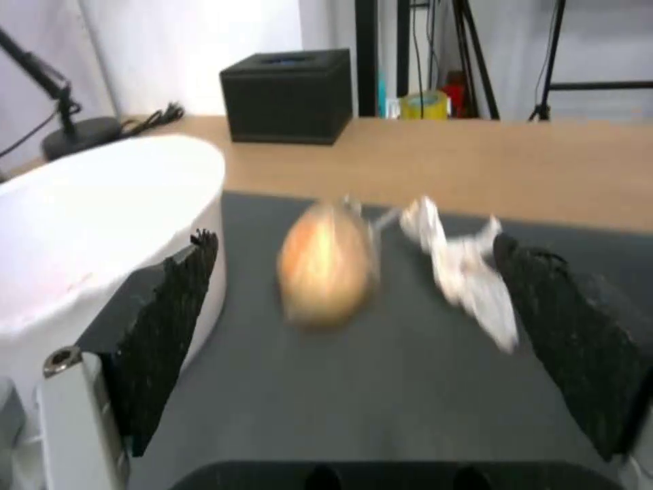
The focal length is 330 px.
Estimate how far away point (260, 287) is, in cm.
30.5
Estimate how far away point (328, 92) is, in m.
0.515
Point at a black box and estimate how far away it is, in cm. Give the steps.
Pixel: (284, 97)
Opposite edges: (225, 102), (351, 95)
Size in pixels = √((351 − 225)² + (102 − 95)²) = 126 px
True size ≈ 22.3 cm
Distance = focal length × true size ÷ size in pixels = 330 × 22.3 ÷ 126 = 58.4 cm
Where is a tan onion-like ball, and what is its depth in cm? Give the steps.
Pixel: (325, 264)
Opposite edges: (277, 266), (375, 266)
Size in pixels = 375 − 277 = 98 px
True size ≈ 7.7 cm
Distance = focal length × true size ÷ size in pixels = 330 × 7.7 ÷ 98 = 25.9 cm
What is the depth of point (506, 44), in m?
2.452
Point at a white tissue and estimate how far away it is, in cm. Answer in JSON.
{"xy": [470, 284], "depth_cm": 25.5}
